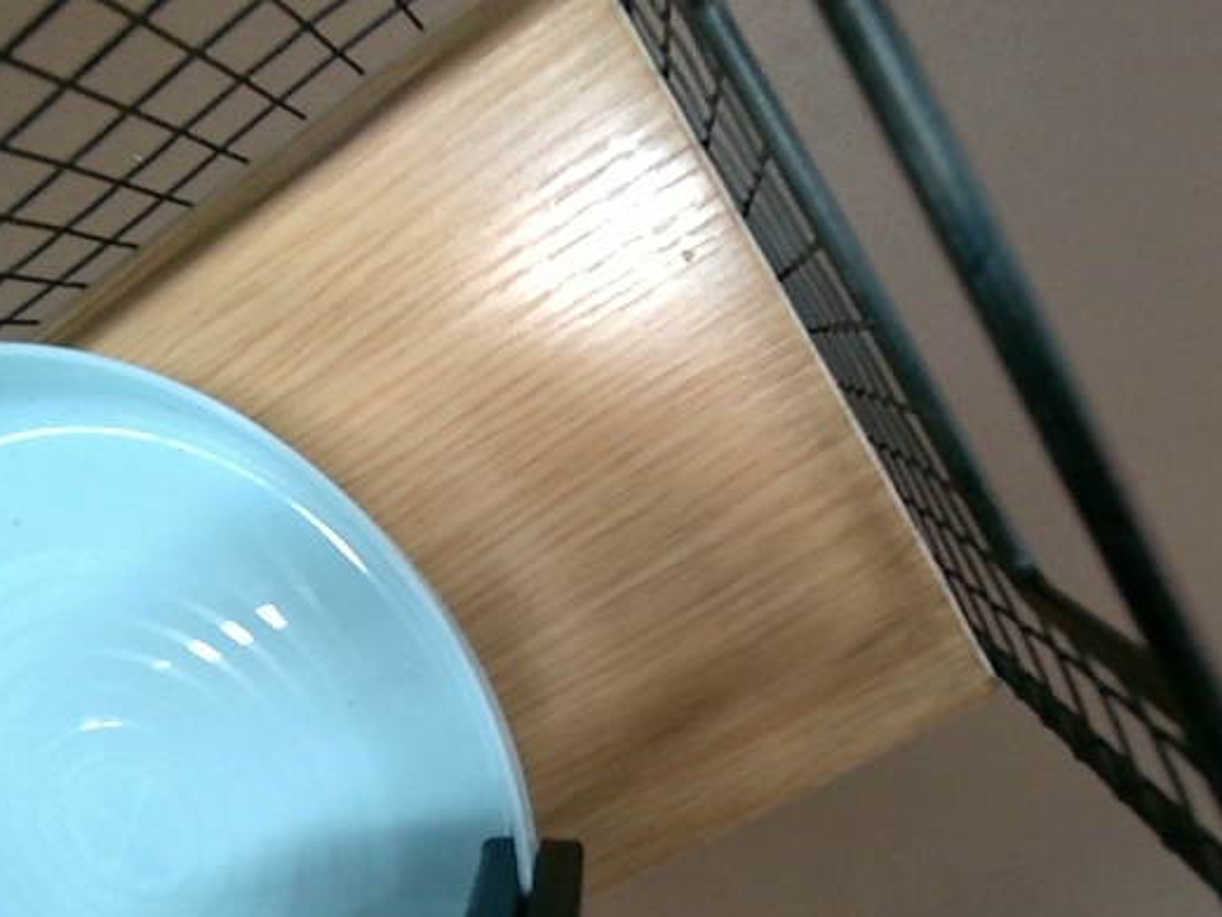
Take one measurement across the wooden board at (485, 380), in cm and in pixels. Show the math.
True size ≈ 14.9 cm
Edge pixels: (306, 135), (789, 795)
Apparent size = √((789 - 306)² + (795 - 135)²) = 818 px
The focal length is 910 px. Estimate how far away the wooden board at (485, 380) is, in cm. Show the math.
Depth = focal length × true size / apparent size = 910 × 14.9 / 818 = 16.6 cm
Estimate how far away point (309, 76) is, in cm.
30.3
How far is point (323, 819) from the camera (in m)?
0.168
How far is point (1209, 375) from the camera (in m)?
0.304
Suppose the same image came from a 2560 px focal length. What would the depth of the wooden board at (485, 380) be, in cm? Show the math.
Depth = focal length × true size / apparent size = 2560 × 14.9 / 818 = 46.6 cm
